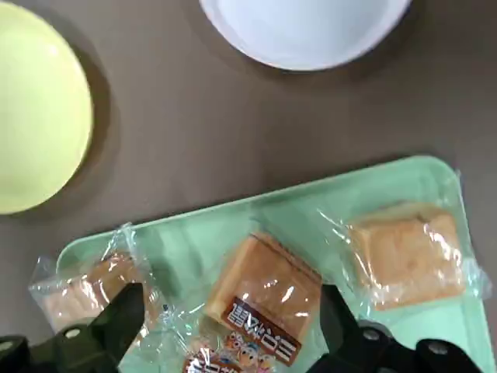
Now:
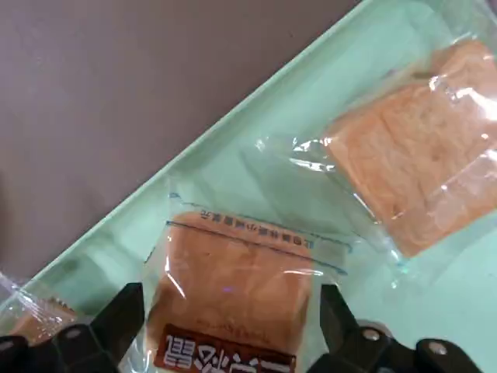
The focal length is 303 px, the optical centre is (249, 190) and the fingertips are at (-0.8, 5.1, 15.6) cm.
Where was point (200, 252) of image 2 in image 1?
[265, 261]
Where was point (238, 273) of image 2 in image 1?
[281, 281]
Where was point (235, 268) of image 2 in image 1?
[281, 278]
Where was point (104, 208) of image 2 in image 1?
[186, 204]
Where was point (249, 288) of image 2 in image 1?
[285, 292]
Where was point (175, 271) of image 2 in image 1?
[247, 265]
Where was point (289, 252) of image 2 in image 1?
[314, 280]
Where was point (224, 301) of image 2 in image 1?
[270, 294]
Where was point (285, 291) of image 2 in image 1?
[303, 302]
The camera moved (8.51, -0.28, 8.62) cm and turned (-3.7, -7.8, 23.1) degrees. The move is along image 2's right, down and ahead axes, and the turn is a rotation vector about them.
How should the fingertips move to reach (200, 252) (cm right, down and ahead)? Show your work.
Same point in image 1: (265, 261)
Lens distortion: small
With the camera's turn undone = (265, 261) rotated by (3.7, 7.8, -23.1) degrees = (329, 222)
Parallax in x = 329 − 200 = 129 px
Pixels from centre = 329 − 249 = 80 px
Depth = (focal length × move right − pixels from centre × move ahead) / parallax = (303 × 8.51 − 80 × 8.62) / 129 = (2578.53 − 689.6) / 129 = 1888.93 / 129 = 14.6 cm
Right of the camera = (x − centre x) × depth / focal length = (200 − 249) × 14.6 / 303 = -2.4 cm
Down from the camera = (y − centre y) × depth / focal length = (252 − 190) × 14.6 / 303 = 3.0 cm
Offset = (right, down, depth) − fingertips = (-2.4, 3.0, 14.6) − (-0.8, 5.1, 15.6) = (-1.6, -2.1, -1.0) cm
Would closing now pinch that exact spot? no
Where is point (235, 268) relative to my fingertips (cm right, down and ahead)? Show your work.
Same point in image 1: (281, 278)
Lens distortion: small
With the camera's turn undone = (281, 278) rotated by (3.7, 7.8, -23.1) degrees = (351, 232)
Parallax in x = 351 − 235 = 116 px
Pixels from centre = 351 − 249 = 102 px
Depth = (focal length × move right − pixels from centre × move ahead) / parallax = (303 × 8.51 − 102 × 8.62) / 116 = (2578.53 − 879.24) / 116 = 1699.29 / 116 = 14.6 cm
Right of the camera = (x − centre x) × depth / focal length = (235 − 249) × 14.6 / 303 = -0.7 cm
Down from the camera = (y − centre y) × depth / focal length = (268 − 190) × 14.6 / 303 = 3.8 cm
Offset = (right, down, depth) − fingertips = (-0.7, 3.8, 14.6) − (-0.8, 5.1, 15.6) = (0.1, -1.3, -1.0) cm
Would closing now pinch that exact spot? maybe
